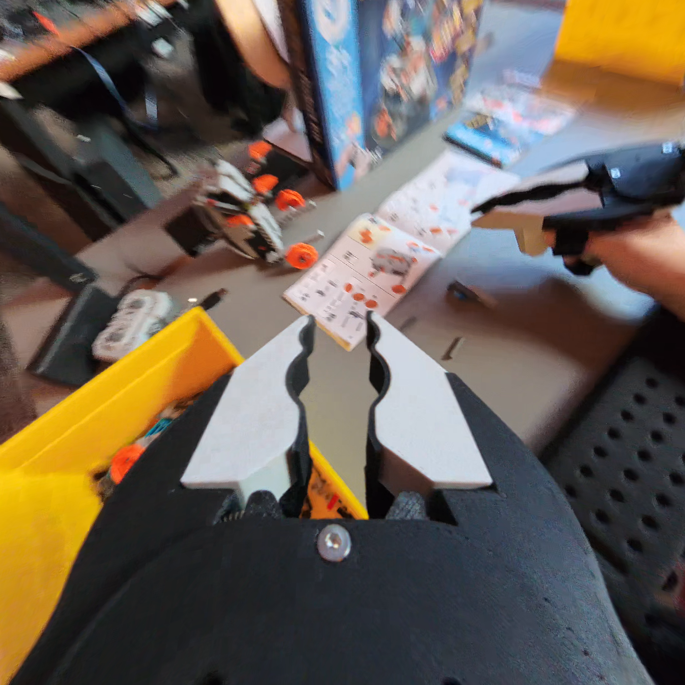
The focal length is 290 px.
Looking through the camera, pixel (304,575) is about 4.6 cm away.
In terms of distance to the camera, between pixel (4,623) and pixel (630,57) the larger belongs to pixel (630,57).
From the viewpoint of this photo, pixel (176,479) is 6.4 cm away.
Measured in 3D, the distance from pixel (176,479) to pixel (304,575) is 3.7 cm.
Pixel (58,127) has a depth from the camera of 147.8 cm.
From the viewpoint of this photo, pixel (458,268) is 37.0 cm away.
